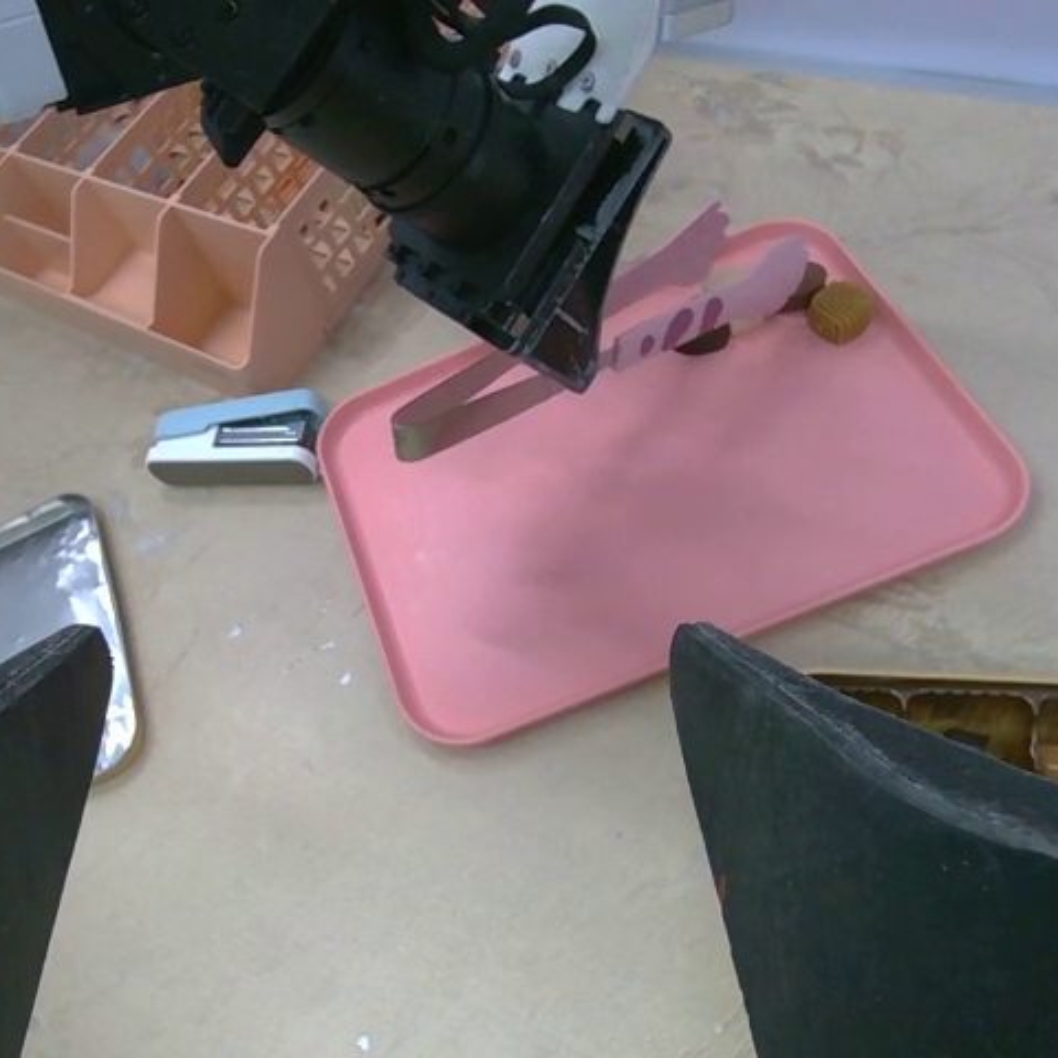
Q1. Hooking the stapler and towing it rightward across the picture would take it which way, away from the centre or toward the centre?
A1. toward the centre

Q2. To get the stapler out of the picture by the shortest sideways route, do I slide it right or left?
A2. left

